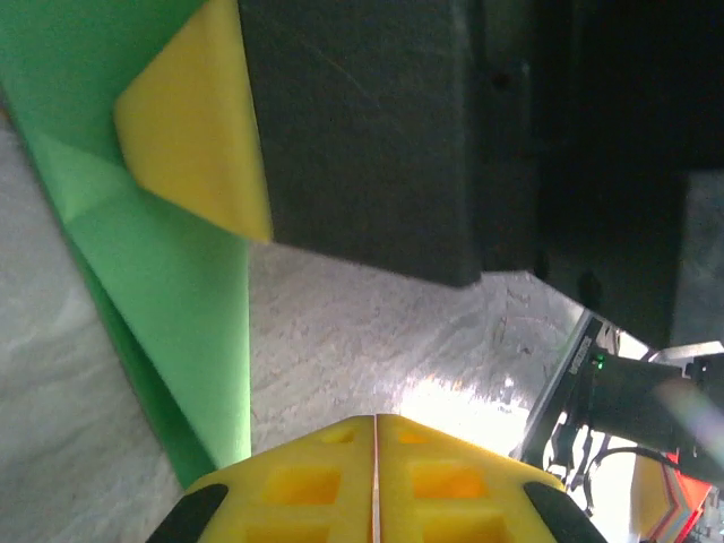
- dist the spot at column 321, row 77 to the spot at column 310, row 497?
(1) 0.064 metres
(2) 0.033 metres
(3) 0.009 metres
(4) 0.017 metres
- (1)
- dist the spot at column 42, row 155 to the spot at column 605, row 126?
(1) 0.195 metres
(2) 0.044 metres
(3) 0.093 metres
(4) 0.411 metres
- (3)
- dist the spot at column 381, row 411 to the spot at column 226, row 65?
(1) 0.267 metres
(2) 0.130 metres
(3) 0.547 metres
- (2)
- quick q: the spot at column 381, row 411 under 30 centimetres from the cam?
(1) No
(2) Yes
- (2)
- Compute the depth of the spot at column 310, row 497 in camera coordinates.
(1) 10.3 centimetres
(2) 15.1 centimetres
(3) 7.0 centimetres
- (3)
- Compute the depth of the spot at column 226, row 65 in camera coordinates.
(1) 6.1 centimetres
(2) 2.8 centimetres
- (1)
